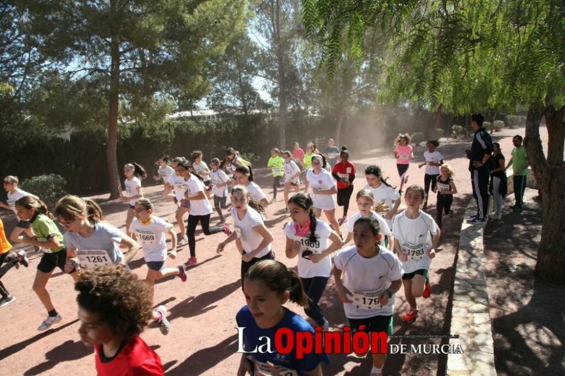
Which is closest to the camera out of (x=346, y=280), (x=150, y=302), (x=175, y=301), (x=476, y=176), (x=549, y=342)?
(x=150, y=302)

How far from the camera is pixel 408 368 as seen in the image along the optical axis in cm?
404

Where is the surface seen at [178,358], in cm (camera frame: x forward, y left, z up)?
(437, 115, -189)

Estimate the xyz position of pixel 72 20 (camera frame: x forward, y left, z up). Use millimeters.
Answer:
(12414, 6613, 5282)

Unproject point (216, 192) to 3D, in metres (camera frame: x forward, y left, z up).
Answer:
(9.63, 1.62, -0.10)

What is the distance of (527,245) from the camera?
734 centimetres

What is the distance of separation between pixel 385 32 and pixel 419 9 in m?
0.45

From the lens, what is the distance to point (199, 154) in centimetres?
1008

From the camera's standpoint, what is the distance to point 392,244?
457 centimetres

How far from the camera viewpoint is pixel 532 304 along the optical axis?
5.24 m

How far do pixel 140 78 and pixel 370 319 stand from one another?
12.7 meters

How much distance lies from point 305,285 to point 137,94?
38.4 ft

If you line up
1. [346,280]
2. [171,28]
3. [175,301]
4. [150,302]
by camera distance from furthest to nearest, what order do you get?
[171,28] > [175,301] > [346,280] > [150,302]

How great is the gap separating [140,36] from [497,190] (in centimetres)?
1115

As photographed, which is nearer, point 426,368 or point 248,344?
point 248,344

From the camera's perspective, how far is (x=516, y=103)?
158 inches

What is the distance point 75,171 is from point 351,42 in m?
15.4

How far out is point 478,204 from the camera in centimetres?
791

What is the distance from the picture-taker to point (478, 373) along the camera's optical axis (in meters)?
3.51

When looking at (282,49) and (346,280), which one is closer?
(346,280)

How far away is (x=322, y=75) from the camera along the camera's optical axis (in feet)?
77.5

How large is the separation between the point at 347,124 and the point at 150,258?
28665 millimetres

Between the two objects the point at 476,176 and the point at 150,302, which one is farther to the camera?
the point at 476,176
